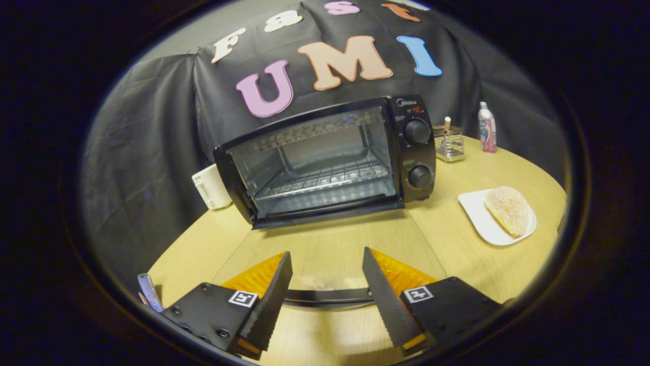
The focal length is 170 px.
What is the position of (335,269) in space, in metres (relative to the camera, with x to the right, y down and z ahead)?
(0.007, 0.111, 0.182)

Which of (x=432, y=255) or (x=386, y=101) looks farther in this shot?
(x=386, y=101)

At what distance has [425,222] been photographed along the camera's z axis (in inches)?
8.49

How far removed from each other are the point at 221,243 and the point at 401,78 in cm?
89.9

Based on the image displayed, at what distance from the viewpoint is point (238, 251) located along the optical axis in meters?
0.251

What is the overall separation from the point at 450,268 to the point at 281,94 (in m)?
0.842

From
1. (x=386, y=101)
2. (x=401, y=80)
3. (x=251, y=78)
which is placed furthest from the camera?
(x=251, y=78)

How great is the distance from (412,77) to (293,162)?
2.171ft

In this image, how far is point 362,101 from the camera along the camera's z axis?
187mm

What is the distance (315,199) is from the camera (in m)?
0.304

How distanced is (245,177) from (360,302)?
0.269m

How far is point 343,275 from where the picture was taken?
0.170 meters

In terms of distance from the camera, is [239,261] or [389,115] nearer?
[389,115]

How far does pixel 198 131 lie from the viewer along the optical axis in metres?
0.697

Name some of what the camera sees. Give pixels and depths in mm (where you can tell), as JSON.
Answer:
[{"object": "bottle", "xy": [486, 126]}, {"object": "sugar-dusted bun", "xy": [508, 209]}, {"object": "black toaster oven", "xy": [325, 157]}, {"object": "small metal holder", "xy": [449, 144], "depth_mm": 354}, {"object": "white plate", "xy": [479, 215]}, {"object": "white appliance", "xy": [211, 187], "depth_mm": 462}]

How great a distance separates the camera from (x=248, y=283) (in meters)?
0.081

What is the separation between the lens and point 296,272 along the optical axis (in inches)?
7.37

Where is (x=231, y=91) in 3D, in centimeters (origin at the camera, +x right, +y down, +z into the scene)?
(-51.5, -59.3, 60.7)
